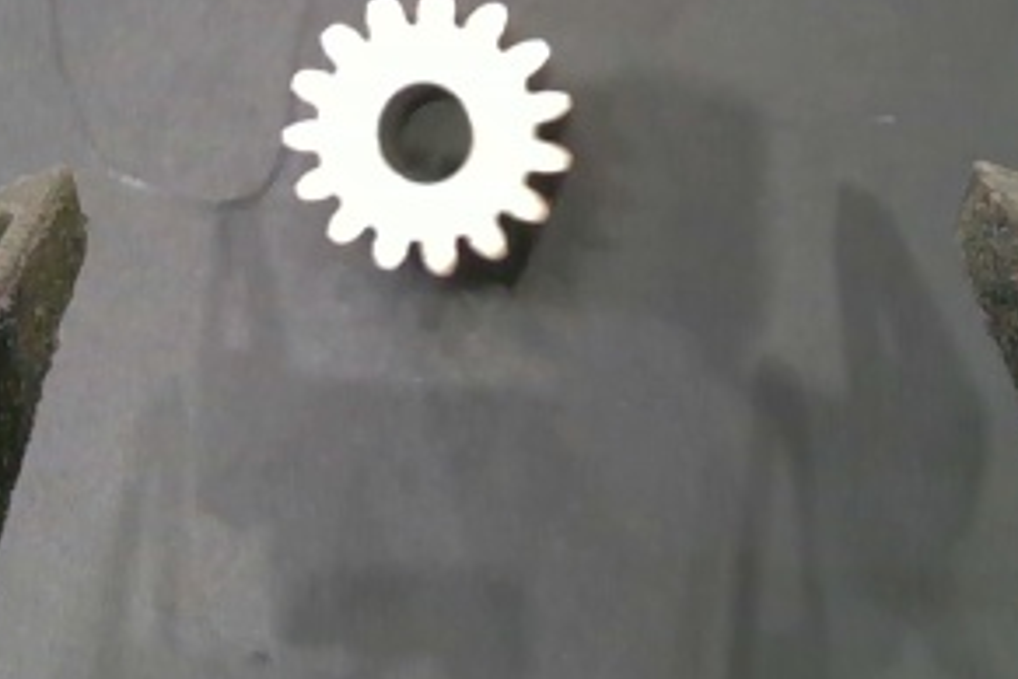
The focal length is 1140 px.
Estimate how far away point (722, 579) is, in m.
0.192
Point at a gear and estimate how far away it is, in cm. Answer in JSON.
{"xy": [425, 57], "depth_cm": 16.4}
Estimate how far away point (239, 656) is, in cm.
20.5
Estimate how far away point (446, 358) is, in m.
0.195
